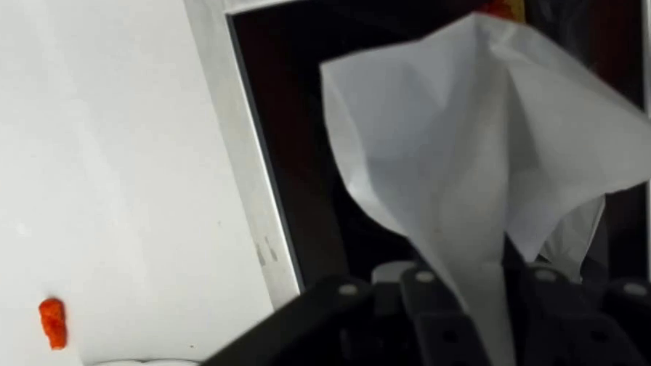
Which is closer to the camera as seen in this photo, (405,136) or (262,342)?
(262,342)

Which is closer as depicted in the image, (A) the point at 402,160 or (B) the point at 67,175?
(A) the point at 402,160

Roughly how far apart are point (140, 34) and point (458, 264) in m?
0.167

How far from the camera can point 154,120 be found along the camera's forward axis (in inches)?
9.62

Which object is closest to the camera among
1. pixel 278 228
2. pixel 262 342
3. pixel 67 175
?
pixel 262 342

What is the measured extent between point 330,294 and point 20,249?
23.9cm

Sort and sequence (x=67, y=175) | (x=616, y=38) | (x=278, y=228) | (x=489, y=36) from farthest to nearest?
(x=67, y=175) > (x=278, y=228) > (x=616, y=38) > (x=489, y=36)

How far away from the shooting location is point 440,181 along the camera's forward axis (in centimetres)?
15.4

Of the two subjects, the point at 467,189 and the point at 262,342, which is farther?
the point at 467,189

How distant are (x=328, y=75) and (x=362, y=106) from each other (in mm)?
13

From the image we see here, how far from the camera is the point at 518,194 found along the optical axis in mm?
155

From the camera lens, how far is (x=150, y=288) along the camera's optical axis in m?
0.280

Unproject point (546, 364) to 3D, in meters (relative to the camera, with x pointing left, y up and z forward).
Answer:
(-0.045, -0.037, 0.105)

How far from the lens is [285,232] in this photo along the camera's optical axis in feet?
0.807

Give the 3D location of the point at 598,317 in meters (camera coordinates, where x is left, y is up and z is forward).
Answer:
(-0.053, -0.026, 0.100)

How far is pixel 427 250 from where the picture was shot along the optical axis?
0.141m

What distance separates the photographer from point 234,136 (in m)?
0.235

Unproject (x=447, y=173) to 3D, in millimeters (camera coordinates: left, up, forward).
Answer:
(-36, 3, 153)

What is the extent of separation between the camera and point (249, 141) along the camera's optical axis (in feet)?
0.768

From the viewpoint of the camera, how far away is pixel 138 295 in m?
0.284

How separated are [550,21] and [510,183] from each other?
0.260 ft

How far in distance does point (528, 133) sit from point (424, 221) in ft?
0.127

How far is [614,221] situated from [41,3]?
26.0cm
